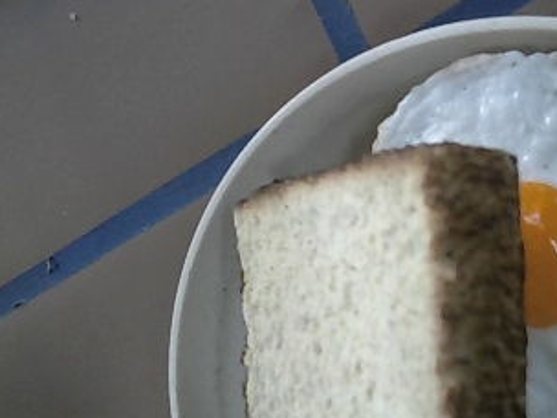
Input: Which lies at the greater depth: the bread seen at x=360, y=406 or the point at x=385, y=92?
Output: Of the bread seen at x=360, y=406 and the point at x=385, y=92, the one with the larger depth is the point at x=385, y=92.
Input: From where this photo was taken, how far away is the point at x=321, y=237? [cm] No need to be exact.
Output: The z-distance from the camera to the point at x=321, y=237 is 17 cm.
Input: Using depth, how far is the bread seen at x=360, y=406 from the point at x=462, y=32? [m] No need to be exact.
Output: As the crow flies, the bread seen at x=360, y=406 to the point at x=462, y=32 is 0.09 m.
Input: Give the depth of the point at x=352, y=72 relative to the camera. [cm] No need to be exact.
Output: The point at x=352, y=72 lies at roughly 21 cm from the camera.
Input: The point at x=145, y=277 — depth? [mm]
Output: Relative to the camera, the point at x=145, y=277 sits at a depth of 289 mm.
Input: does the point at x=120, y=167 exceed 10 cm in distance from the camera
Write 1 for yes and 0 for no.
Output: 1
